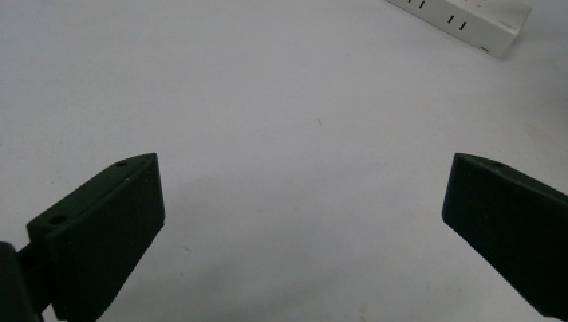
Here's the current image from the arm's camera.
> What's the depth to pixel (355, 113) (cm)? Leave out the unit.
18.9
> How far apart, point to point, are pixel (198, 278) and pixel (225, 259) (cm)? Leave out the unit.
1.3
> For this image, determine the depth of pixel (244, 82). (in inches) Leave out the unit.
7.3
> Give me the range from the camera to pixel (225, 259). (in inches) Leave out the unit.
4.8
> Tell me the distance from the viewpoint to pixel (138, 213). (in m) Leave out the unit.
0.077
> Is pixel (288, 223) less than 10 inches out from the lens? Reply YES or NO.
YES.
